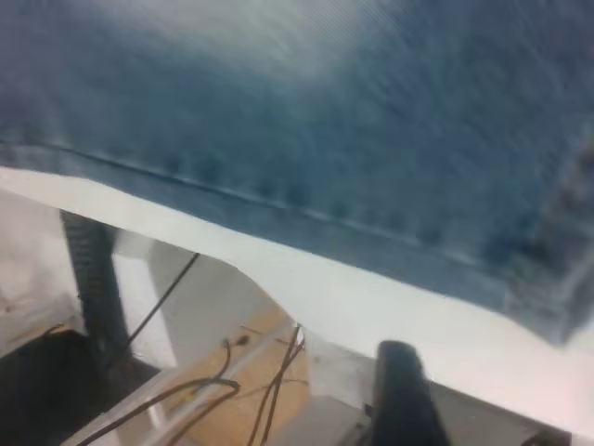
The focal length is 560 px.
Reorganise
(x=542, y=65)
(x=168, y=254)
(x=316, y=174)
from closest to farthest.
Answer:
(x=542, y=65) → (x=316, y=174) → (x=168, y=254)

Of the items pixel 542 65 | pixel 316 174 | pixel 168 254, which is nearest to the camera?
pixel 542 65

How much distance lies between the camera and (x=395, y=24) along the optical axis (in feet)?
0.574

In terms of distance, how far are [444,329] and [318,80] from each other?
0.103m

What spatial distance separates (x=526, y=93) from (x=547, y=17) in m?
0.020

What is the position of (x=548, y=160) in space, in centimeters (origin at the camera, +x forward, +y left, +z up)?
(16.3, -7.3, 1.9)

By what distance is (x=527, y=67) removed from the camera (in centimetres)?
15.6

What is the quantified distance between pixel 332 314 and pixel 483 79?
0.121 meters

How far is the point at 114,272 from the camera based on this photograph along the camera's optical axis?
1.100 metres

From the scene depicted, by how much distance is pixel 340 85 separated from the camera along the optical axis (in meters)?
0.195

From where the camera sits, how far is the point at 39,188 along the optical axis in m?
0.391

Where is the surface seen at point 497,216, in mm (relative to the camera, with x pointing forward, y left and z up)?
(179, -65, 3)

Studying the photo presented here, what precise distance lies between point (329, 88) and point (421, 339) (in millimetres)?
102

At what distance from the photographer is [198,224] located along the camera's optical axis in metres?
0.286

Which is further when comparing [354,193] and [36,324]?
[36,324]

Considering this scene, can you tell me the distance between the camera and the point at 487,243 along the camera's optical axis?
0.598ft

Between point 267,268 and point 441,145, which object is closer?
point 441,145

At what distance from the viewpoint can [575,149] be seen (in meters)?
0.156

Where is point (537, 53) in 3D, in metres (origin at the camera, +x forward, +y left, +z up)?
(0.153, -0.066, 0.047)

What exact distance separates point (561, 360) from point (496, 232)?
0.161ft

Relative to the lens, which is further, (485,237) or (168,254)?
(168,254)

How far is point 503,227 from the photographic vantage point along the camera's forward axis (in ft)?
0.586

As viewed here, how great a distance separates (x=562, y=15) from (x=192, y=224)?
194 mm
